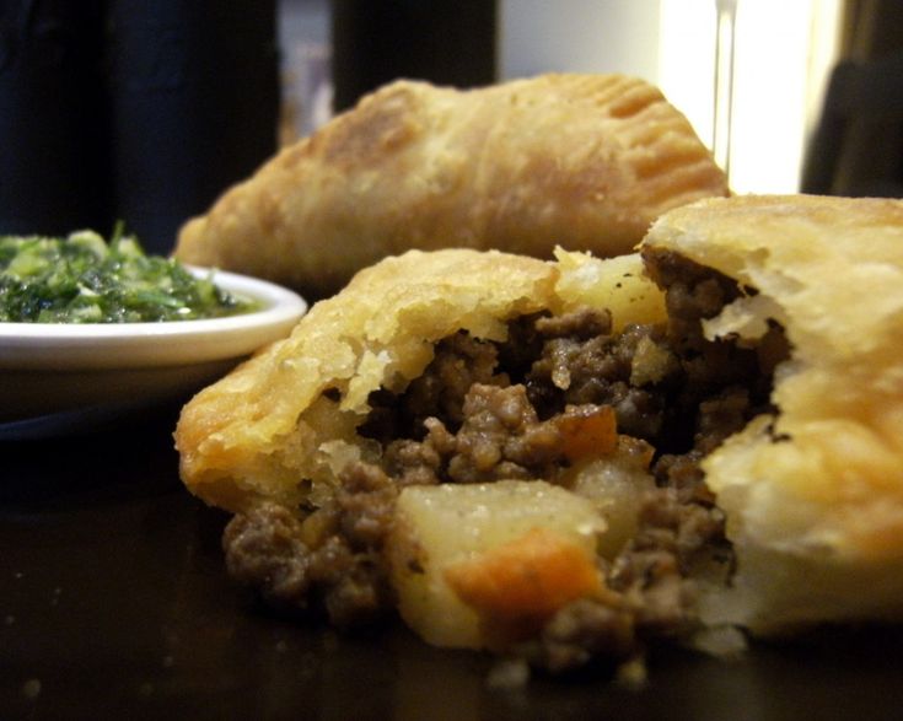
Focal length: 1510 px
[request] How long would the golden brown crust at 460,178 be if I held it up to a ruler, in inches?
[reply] 5.1 inches
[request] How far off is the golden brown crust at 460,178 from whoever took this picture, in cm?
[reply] 37.0 centimetres
